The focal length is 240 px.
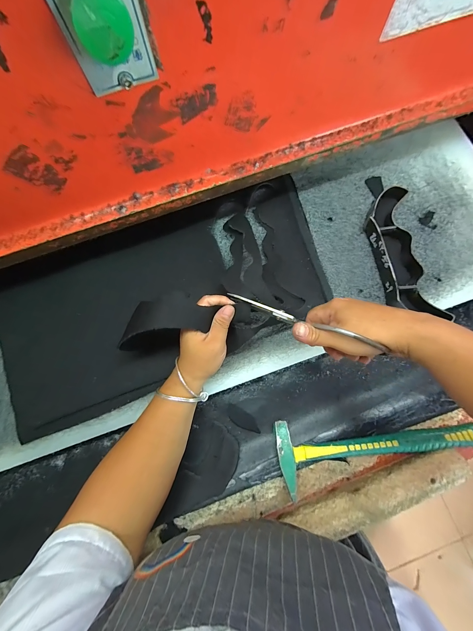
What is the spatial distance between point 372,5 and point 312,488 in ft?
1.88

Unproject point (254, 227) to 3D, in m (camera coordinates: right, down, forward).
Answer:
(0.032, -0.157, 0.432)

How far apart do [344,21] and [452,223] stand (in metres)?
0.36

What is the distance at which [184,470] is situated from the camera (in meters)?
0.37

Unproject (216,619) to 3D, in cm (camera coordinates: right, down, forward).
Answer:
(-1.2, 18.6, 14.8)

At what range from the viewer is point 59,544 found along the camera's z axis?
0.766ft

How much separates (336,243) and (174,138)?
0.30 meters

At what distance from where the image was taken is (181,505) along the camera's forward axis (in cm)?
35.2

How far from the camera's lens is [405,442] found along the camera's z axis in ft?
1.15

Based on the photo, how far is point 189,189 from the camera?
348mm

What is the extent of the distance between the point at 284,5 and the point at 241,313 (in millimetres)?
295

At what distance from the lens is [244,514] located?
354 millimetres

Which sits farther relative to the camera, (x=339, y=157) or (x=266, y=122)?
(x=339, y=157)

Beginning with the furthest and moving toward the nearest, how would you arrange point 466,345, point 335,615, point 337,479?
point 337,479 → point 466,345 → point 335,615

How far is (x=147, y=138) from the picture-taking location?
0.28 metres

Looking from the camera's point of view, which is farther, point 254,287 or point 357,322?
point 254,287

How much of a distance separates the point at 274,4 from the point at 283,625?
0.46 meters

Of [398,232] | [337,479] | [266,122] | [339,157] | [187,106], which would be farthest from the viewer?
[339,157]

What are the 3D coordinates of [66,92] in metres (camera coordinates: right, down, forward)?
(-0.151, -0.198, 0.215)

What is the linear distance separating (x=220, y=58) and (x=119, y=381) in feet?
1.38

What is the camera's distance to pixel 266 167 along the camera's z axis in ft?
1.17

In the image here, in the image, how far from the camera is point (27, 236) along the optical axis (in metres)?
0.33

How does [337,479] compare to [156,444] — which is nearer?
[156,444]
